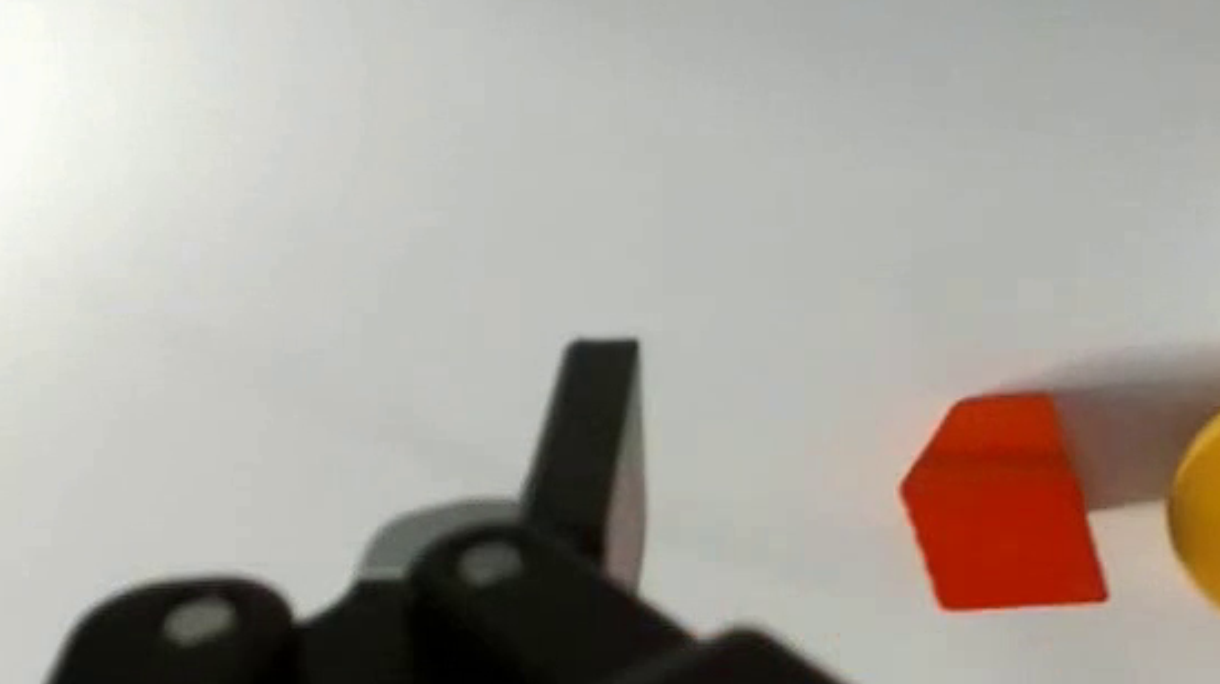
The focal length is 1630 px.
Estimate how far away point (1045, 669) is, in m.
0.443
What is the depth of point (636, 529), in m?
0.147
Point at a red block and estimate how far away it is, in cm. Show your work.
Location: (992, 491)
Opposite edges: (967, 400), (1019, 604)
Span in the image = √((1019 − 967)² + (604 − 400)²) = 211 px
True span ≈ 4.9 cm
Depth = focal length × true span / span in the image = 1630 × 4.9 / 211 = 37.9 cm
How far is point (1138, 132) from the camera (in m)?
0.348
